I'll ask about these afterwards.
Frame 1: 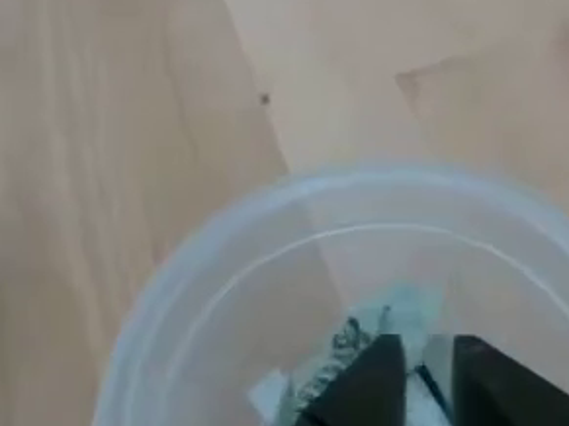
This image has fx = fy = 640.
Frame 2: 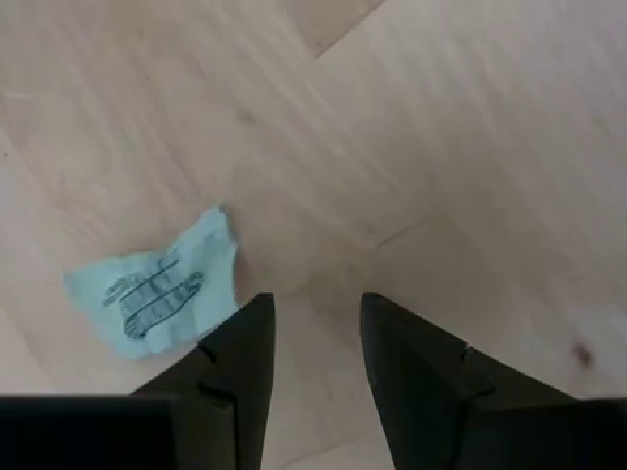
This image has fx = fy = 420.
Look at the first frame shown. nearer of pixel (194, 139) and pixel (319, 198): pixel (319, 198)
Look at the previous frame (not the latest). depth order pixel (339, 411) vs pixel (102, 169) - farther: pixel (102, 169)
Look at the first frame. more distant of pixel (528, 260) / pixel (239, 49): pixel (239, 49)
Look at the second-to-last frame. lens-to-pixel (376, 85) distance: 221 millimetres
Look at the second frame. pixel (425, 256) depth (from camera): 105 millimetres
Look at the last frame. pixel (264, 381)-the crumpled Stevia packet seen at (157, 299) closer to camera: pixel (264, 381)
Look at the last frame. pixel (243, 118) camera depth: 108 millimetres
